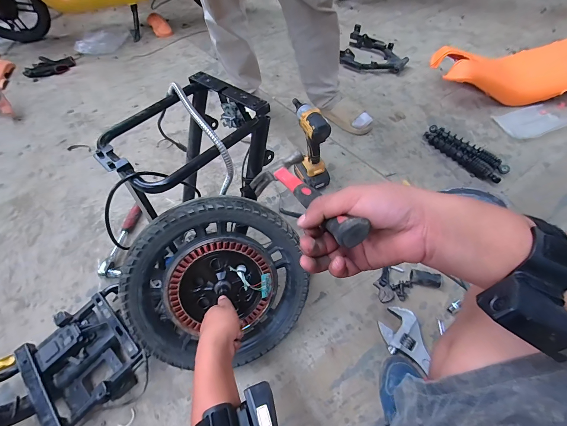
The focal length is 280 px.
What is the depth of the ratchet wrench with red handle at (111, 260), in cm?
82.8
